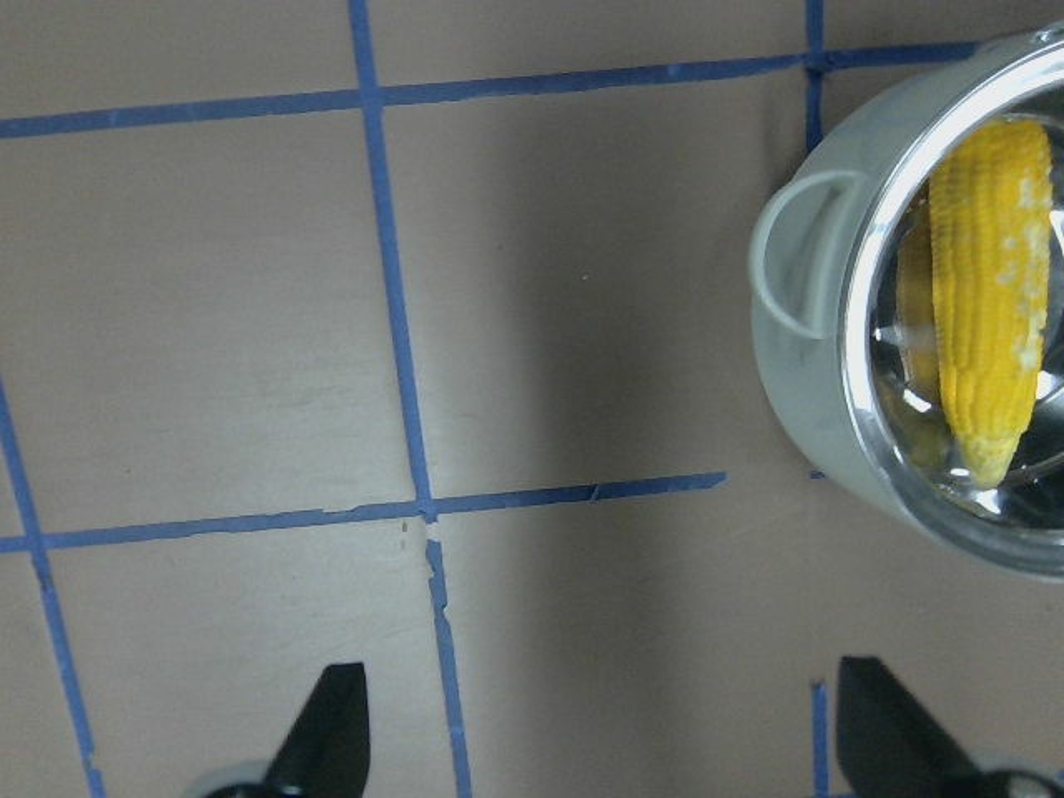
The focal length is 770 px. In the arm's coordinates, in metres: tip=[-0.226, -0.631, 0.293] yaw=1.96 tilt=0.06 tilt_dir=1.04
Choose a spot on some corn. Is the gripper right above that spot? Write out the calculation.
Corn: at (991, 192)
Where the gripper would land: (542, 417)
Gap right in the image ≈ 0.207 m
Gap up in the image ≈ 0.116 m
Image right, in the arm's axes = (cos(yaw), sin(yaw)) = (cos(1.96), sin(1.96)) = (-0.379, 0.925)
Image up, in the arm's axes = (-sin(yaw), cos(yaw)) = (-0.925, -0.379)
Move = gap right * image right + gap up * image up = 0.207 * (-0.379, 0.925) + 0.116 * (-0.925, -0.379) = (-0.186, 0.148) m
Goal = tip + move = (-0.226, -0.631) + (-0.186, 0.148) = (-0.412, -0.483) m
Length of the move = sqrt((-0.186)^2 + 0.148^2) = 0.238 m
Lined up (within 0.02 m)? 0.238 >= 0.02, so no
